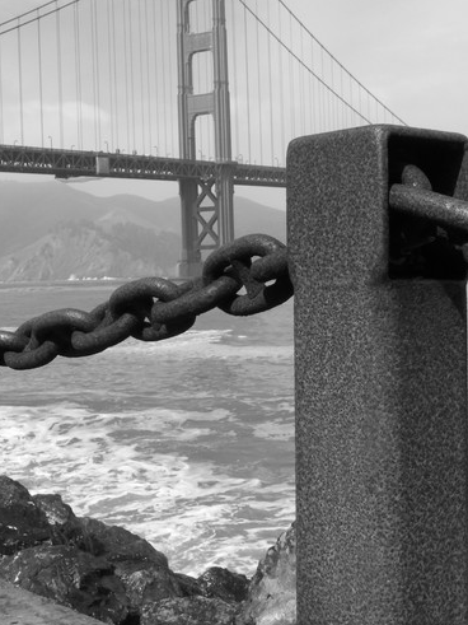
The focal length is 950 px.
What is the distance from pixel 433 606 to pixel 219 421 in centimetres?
729

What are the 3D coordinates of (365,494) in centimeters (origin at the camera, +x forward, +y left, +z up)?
(92, -13, -18)

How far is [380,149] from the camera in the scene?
890 millimetres

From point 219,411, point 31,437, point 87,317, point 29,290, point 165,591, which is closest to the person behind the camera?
point 87,317

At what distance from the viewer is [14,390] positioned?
10352 mm

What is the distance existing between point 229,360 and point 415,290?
12.8 m

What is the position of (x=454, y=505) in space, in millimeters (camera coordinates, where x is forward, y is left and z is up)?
(954, -220, -193)

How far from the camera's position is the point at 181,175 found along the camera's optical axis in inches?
1565

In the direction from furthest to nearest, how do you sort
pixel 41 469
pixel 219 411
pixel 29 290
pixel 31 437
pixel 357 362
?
pixel 29 290
pixel 219 411
pixel 31 437
pixel 41 469
pixel 357 362

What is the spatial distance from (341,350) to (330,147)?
200 mm

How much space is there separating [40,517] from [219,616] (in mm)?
1451

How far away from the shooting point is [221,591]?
3219 millimetres

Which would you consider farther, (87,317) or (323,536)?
(87,317)

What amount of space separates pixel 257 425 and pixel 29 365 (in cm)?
652

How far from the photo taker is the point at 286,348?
15.6m

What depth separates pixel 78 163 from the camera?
120 feet

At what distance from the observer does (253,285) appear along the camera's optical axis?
3.55 ft

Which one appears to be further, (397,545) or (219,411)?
(219,411)

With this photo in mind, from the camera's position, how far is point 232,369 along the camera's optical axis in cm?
1244

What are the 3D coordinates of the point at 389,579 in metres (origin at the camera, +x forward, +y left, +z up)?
(0.93, -0.15, -0.26)

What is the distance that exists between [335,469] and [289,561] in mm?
984

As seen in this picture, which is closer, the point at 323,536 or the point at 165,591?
the point at 323,536

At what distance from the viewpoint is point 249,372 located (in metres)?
12.1
